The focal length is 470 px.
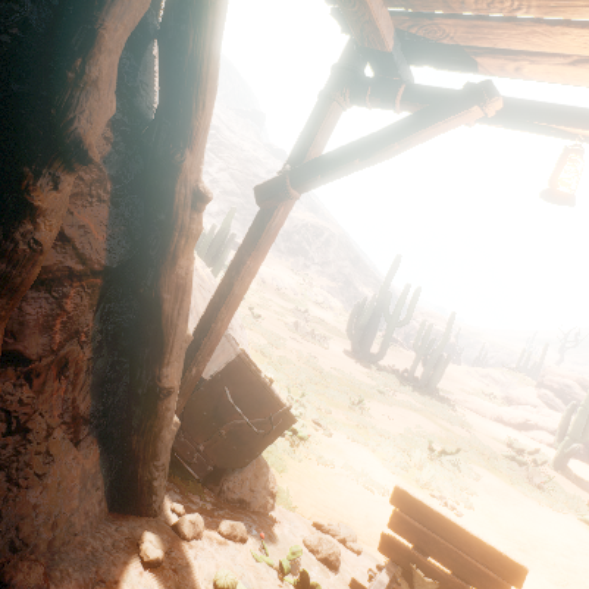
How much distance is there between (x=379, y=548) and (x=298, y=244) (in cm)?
5076

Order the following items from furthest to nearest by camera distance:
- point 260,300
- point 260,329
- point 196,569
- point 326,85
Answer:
point 260,300 → point 260,329 → point 326,85 → point 196,569

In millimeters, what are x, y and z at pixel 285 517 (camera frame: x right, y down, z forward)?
(-137, 2390, 5590)

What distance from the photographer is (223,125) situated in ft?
211

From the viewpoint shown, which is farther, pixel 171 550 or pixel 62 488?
pixel 171 550

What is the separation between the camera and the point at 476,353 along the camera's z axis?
68894mm

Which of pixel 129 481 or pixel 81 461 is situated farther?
pixel 129 481

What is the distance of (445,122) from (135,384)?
3158 millimetres

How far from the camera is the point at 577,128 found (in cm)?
358

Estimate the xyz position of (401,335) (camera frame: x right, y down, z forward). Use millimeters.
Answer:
(12018, 4300, 57188)

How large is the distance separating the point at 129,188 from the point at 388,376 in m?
20.2

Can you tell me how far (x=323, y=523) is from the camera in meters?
5.87

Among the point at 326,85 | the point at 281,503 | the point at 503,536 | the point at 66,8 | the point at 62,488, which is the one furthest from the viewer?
the point at 503,536

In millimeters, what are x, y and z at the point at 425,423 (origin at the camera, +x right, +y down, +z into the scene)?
(3887, 3806, 15693)

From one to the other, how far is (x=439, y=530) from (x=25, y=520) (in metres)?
3.63

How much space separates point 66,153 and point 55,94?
279 millimetres

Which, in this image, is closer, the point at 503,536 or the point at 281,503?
the point at 281,503

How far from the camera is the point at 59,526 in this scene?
10.6 ft

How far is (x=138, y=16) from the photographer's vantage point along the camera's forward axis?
7.15 ft

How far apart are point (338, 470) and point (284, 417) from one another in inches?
154

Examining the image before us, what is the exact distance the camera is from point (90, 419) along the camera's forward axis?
3.46 meters

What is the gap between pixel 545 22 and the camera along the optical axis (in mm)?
3009

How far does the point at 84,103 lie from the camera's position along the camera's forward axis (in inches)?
81.6
